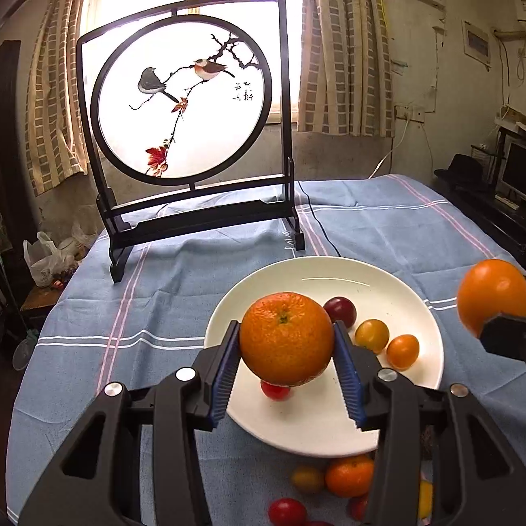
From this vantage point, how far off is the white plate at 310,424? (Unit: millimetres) 194 millimetres
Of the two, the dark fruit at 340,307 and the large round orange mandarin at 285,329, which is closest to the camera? The large round orange mandarin
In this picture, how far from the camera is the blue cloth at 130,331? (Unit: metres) 0.28 metres
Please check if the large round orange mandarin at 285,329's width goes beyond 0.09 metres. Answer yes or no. No
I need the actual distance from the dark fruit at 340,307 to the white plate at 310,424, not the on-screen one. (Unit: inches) 5 inches
